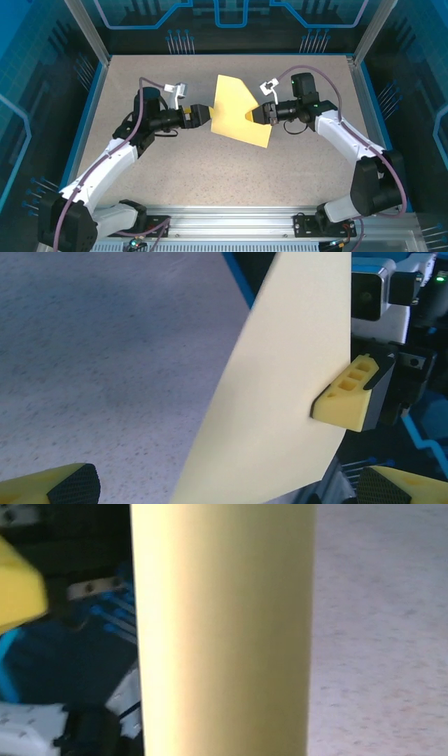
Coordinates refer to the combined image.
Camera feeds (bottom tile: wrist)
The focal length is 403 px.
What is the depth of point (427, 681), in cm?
31.3
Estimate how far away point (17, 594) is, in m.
0.15
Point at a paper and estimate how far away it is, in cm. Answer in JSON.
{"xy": [224, 650], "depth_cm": 4.1}
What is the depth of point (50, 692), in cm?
83.6
